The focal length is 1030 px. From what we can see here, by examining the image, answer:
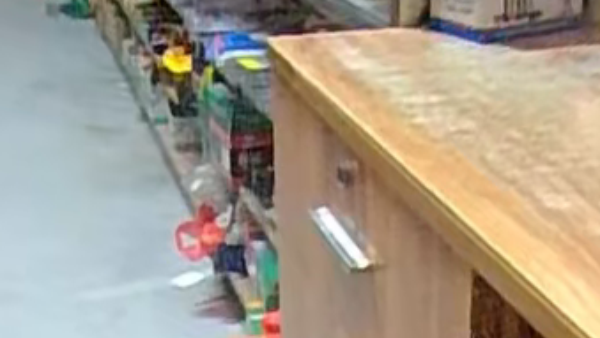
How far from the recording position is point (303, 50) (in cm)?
92.3

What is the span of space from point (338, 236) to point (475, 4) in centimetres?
27.4

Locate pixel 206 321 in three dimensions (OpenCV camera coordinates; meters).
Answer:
(-0.178, 0.293, 2.016)

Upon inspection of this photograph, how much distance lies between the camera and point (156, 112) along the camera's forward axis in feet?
8.788

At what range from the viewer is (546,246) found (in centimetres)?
49.5

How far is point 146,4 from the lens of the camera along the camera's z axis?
8.978ft

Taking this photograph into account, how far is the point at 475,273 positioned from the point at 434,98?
24.9 cm

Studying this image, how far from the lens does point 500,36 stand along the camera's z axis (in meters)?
0.900

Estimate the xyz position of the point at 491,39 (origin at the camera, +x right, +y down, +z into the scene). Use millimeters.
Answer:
(170, -115, 899)

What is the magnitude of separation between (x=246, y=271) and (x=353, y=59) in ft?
3.695

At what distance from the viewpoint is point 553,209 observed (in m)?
0.548

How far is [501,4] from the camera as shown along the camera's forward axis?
0.910 meters

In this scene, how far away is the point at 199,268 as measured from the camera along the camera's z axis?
208.3 centimetres

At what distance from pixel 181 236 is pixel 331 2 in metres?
0.937

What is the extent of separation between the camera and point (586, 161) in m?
0.607

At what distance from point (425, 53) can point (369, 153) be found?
0.746ft

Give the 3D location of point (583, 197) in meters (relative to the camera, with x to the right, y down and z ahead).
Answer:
(0.155, 0.016, 0.552)
